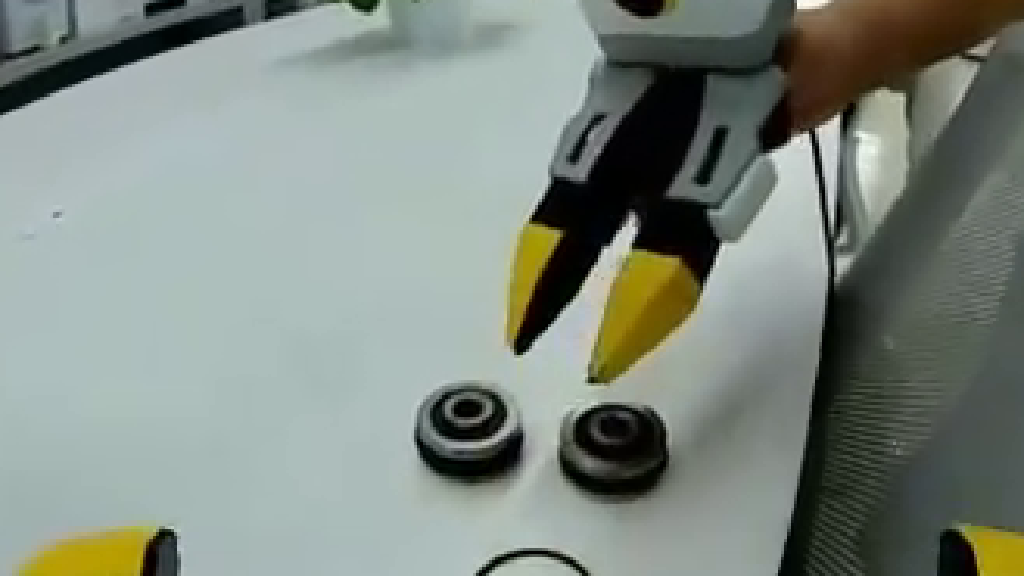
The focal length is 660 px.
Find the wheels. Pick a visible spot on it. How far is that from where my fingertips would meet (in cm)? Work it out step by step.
Where the fingertips would meet: at (610, 548), depth ≈ 11.6 cm
Wheels: at (465, 428), depth ≈ 24.9 cm
Ahead = object depth - fingertip depth = 24.9 - 11.6 = 13.3 cm
Right of the fingertips ≈ -5.3 cm
Down from the fingertips ≈ 1.5 cm
Total distance = sqrt(ahead^2 + right^2 + down^2) = sqrt(13.3^2 + (-5.3)^2 + 1.5^2) = 14.4 cm
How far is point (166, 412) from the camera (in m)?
0.266
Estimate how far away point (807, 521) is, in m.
0.254
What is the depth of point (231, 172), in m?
0.525
